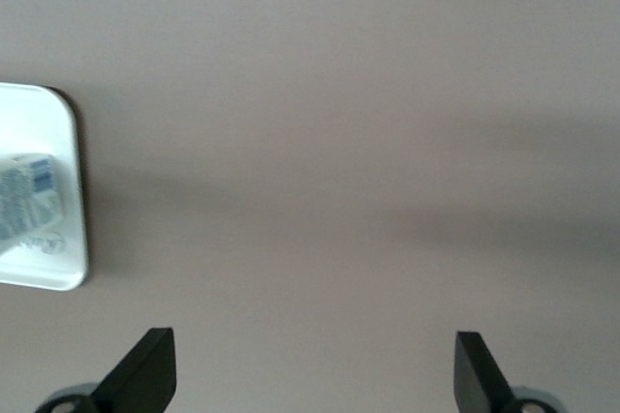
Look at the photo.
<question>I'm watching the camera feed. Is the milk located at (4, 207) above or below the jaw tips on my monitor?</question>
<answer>above</answer>
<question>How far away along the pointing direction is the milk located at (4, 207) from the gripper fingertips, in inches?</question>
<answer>10.9 in</answer>
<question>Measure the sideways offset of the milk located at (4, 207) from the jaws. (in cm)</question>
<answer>left: 30.8 cm</answer>
